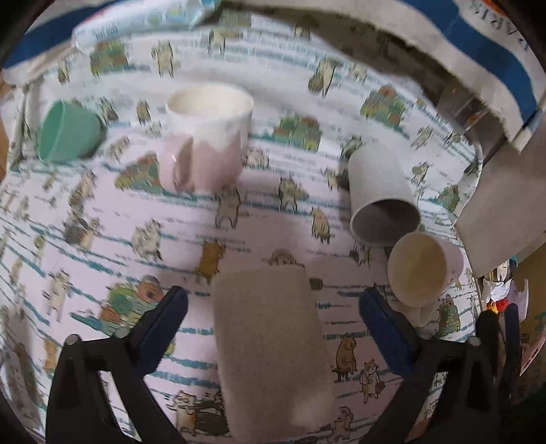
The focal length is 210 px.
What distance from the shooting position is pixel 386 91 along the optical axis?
201 mm

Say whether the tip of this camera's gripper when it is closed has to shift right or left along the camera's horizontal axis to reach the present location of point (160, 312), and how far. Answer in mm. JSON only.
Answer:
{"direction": "left", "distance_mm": 50}

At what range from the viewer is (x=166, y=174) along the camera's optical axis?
0.463 feet

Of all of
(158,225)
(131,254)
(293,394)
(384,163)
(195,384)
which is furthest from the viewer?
(384,163)

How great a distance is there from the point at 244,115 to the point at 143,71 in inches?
7.05

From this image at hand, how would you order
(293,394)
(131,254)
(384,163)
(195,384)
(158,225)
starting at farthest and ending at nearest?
(384,163) → (158,225) → (131,254) → (195,384) → (293,394)

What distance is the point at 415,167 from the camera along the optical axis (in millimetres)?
305

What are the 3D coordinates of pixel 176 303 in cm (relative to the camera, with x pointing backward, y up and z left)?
(-9.3, -3.8, 4.8)

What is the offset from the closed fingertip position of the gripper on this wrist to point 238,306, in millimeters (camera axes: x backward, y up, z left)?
(22, -8, 18)

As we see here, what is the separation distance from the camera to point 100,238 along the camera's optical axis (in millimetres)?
156

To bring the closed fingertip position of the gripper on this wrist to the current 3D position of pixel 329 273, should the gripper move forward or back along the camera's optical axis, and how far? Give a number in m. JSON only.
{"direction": "forward", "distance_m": 0.069}

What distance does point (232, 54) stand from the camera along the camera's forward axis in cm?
17.3

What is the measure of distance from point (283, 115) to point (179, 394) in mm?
328

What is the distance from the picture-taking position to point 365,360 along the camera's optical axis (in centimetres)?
15.7

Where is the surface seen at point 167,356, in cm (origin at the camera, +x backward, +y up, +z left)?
(-12.6, -10.0, 8.2)

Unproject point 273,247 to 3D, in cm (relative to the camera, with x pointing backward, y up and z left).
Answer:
(-20.0, -1.9, -0.1)

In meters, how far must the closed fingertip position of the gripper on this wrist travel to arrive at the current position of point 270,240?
0.08

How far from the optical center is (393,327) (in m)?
0.07

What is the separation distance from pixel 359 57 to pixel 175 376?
0.43 metres

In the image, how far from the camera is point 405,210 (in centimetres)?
20.8

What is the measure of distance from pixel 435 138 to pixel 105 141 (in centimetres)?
52.5

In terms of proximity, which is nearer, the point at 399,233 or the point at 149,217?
the point at 149,217

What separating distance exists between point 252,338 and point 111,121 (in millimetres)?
355

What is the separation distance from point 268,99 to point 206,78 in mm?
83

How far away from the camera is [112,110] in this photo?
0.21 metres

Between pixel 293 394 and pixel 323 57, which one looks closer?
pixel 293 394

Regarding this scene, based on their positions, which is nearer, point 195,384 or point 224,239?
point 195,384
